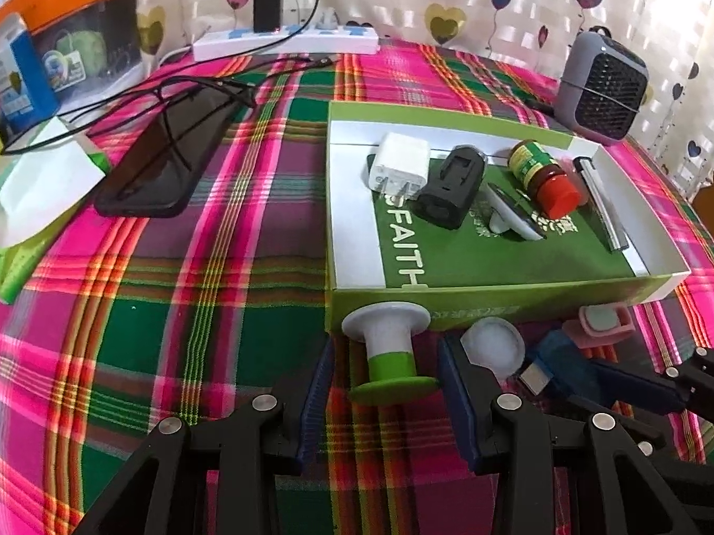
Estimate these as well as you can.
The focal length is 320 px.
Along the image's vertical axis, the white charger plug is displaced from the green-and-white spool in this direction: up.
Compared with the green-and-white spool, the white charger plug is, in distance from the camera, farther.
